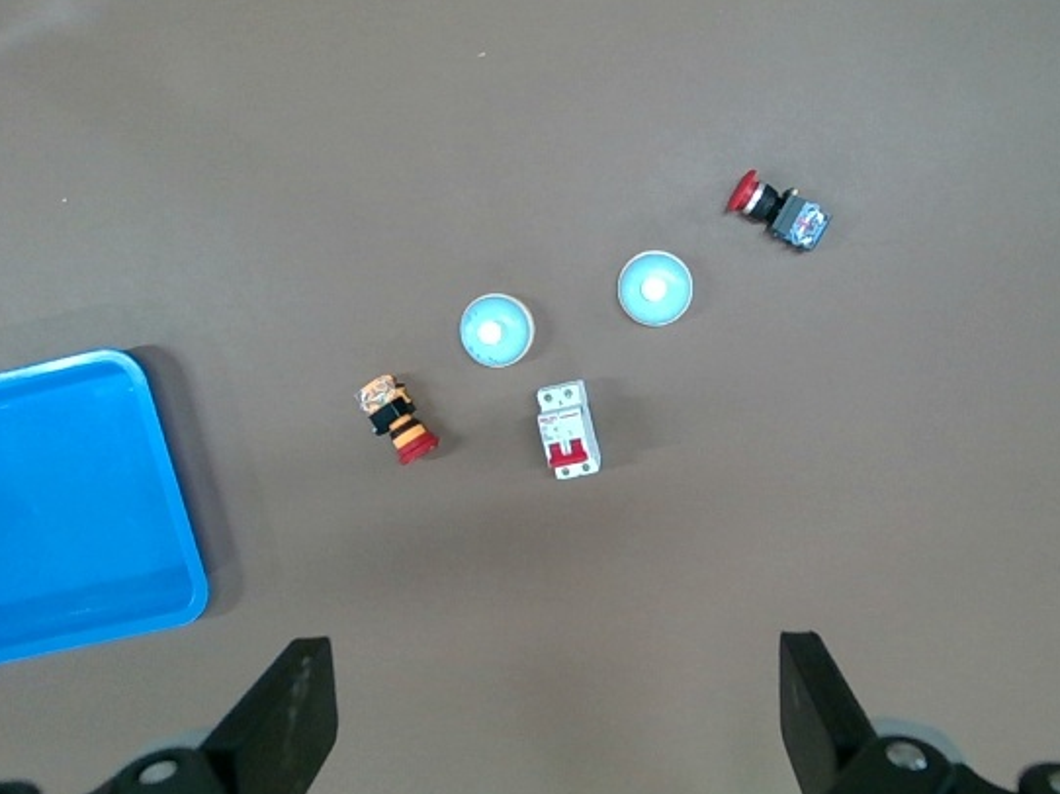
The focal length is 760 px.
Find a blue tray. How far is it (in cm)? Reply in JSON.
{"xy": [87, 550], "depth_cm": 71.8}
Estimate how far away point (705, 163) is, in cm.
64.2
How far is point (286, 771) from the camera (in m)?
0.126
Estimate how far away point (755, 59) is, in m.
0.628
